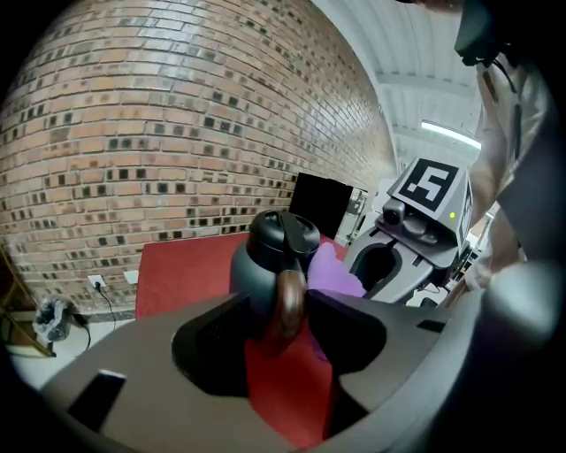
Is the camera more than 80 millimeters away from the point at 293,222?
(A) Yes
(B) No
(A)
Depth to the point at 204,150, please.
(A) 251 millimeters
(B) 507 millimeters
(B)
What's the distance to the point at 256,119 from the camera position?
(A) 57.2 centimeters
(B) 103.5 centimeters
(A)
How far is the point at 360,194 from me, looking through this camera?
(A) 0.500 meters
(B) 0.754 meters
(B)
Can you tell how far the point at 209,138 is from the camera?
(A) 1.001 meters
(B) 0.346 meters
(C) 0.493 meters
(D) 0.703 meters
(C)
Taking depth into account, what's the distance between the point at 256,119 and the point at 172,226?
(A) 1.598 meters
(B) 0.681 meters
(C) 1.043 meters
(B)
